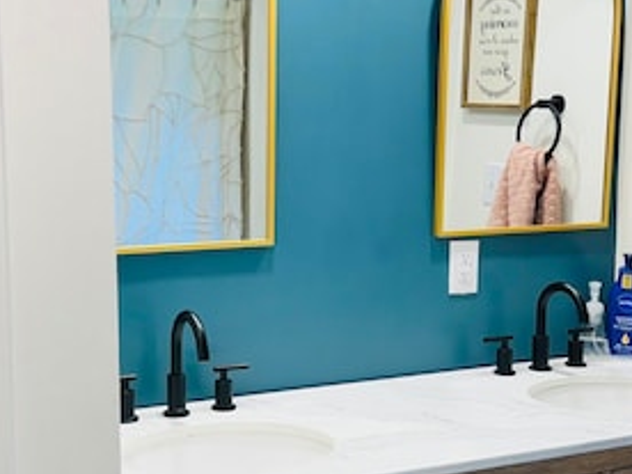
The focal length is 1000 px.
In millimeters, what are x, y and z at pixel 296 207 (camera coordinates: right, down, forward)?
(-44, -64, 2161)

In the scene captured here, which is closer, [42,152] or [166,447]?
[42,152]

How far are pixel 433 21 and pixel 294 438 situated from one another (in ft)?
3.27

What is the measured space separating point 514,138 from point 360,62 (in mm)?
464

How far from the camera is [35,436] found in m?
1.12

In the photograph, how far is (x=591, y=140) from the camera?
8.34ft

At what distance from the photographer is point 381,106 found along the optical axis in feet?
7.36

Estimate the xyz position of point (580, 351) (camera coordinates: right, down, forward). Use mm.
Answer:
(635, 277, 2447)

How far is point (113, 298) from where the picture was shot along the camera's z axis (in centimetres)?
114

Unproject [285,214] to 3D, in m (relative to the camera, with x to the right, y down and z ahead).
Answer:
(-0.07, -0.05, 2.15)

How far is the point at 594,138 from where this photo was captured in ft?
8.35

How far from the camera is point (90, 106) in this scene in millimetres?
1110

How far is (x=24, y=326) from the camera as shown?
1101mm

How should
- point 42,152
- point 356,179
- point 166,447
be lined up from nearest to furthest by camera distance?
point 42,152
point 166,447
point 356,179

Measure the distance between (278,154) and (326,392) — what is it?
0.53m

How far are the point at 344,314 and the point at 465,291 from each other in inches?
13.3

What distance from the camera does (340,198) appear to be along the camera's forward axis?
7.26 feet

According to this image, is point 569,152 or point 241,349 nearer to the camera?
point 241,349

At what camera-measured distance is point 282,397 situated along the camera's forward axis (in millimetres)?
2131

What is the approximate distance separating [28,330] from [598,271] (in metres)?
1.83

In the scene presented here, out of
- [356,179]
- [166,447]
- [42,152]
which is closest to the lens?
[42,152]

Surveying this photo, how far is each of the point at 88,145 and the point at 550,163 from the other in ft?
5.28

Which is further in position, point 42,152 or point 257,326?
point 257,326
